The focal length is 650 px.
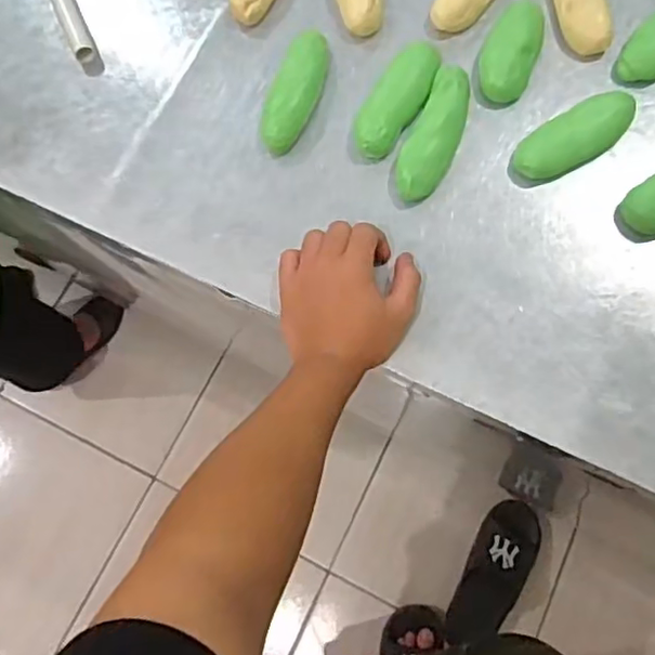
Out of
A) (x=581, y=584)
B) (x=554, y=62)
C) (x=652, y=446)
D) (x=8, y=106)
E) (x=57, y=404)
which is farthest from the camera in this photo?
(x=57, y=404)

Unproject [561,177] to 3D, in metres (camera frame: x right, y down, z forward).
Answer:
(0.198, -0.128, 0.525)

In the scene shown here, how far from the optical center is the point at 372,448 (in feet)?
4.42

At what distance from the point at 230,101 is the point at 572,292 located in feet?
1.16

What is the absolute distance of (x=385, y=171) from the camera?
56.1cm

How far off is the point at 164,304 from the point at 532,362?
1.10 metres

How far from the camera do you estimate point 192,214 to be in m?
0.58

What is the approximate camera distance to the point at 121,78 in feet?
2.05

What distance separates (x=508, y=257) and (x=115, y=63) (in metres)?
0.41

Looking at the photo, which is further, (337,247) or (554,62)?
(554,62)

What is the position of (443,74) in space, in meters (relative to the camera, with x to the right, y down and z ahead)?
(0.102, -0.222, 0.545)

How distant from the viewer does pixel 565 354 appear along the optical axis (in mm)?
502

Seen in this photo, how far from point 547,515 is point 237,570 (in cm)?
105.0

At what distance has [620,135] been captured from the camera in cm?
53.6

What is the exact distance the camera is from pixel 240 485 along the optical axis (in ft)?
1.16

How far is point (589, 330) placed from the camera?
0.51 metres

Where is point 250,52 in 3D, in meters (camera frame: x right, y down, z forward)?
(-0.072, -0.265, 0.613)

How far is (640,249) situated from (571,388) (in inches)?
5.33

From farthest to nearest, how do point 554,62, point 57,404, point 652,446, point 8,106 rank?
point 57,404 > point 8,106 > point 554,62 > point 652,446

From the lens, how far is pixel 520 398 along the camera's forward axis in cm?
50.3

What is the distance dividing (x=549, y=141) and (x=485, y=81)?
0.08 m

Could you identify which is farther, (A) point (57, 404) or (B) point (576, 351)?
(A) point (57, 404)

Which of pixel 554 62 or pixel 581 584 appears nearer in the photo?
pixel 554 62
